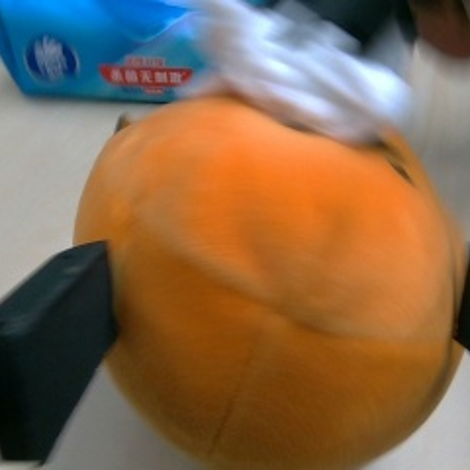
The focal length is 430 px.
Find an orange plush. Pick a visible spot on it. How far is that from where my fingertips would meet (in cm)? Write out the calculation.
Where the fingertips would meet: at (285, 263), depth ~ 11.4 cm
Orange plush: at (286, 247), depth ~ 8.2 cm
Ahead = object depth - fingertip depth = 8.2 - 11.4 = -3.2 cm
Right of the fingertips ~ -0.2 cm
Down from the fingertips ~ -0.5 cm
Distance = sqrt(ahead**2 + right**2 + down**2) = sqrt((-3.2)**2 + (-0.2)**2 + (-0.5)**2) = 3.2 cm
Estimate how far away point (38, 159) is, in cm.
25.4
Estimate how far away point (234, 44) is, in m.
0.10
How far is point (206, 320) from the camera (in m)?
0.07
